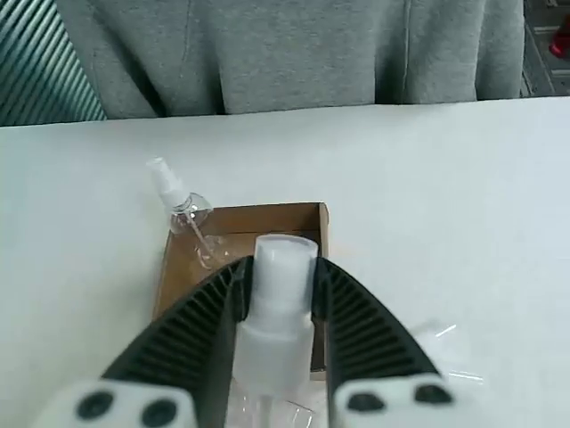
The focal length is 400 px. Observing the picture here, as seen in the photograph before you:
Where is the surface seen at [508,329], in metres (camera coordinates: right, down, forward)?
(0.189, 0.101, 0.355)

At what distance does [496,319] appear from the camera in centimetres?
36.1

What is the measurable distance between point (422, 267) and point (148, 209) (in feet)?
1.044

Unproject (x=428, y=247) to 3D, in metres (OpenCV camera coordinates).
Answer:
(0.135, 0.033, 0.405)

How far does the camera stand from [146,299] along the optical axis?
0.423 m

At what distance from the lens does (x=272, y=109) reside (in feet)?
1.688

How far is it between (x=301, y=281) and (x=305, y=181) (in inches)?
13.38

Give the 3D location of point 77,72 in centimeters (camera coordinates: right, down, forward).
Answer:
(-55.1, -35.8, 102.0)

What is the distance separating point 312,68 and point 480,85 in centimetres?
21.0

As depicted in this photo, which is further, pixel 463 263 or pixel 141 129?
pixel 141 129

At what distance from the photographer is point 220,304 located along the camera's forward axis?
0.367 ft

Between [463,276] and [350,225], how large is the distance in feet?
0.397

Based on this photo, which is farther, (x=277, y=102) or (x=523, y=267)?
(x=277, y=102)

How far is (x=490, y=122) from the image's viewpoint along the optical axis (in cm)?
46.6

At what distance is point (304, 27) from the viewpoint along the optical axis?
40.4 cm

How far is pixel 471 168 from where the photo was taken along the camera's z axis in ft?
1.447

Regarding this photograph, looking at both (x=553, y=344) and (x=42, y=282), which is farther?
(x=42, y=282)

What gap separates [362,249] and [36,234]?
389 millimetres

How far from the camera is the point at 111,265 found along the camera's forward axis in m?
0.450

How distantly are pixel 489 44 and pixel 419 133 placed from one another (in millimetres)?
116

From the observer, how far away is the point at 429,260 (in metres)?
0.397
